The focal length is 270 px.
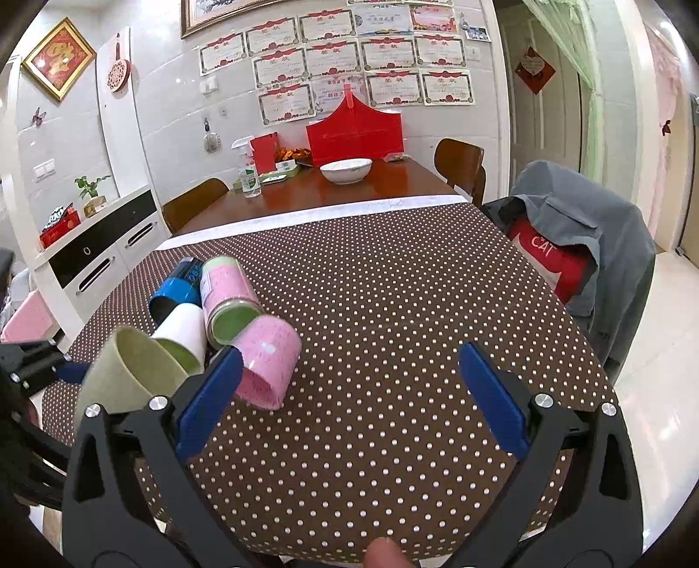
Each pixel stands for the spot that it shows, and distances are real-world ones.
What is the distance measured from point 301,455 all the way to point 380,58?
152.1cm

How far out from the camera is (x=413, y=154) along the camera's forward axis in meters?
1.287

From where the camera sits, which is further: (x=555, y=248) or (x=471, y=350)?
(x=555, y=248)

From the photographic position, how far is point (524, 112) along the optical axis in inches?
62.65

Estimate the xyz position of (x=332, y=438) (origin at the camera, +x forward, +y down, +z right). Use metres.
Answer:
(0.189, 0.131, -0.015)

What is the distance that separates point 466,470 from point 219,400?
0.171 meters

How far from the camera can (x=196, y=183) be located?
133.8 cm

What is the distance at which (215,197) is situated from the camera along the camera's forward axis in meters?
1.084

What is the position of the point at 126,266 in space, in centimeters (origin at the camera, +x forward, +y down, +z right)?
(110.0, -4.6, -122.8)

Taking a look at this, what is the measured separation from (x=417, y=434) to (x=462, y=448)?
38 millimetres

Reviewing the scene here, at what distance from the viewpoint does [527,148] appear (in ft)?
5.672

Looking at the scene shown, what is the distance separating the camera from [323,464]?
169mm

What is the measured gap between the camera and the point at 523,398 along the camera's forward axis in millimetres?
68

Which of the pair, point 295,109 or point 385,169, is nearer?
point 385,169

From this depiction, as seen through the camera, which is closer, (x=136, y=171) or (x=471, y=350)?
(x=471, y=350)

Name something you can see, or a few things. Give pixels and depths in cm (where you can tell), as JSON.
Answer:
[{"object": "brown dotted tablecloth", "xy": [393, 306], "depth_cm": 31.0}, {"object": "cup", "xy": [131, 376]}, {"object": "chair", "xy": [581, 245], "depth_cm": 41.3}, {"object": "white bowl", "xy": [345, 168]}]

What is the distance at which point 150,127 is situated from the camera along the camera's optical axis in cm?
111.5

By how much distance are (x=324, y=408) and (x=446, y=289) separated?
0.667 feet
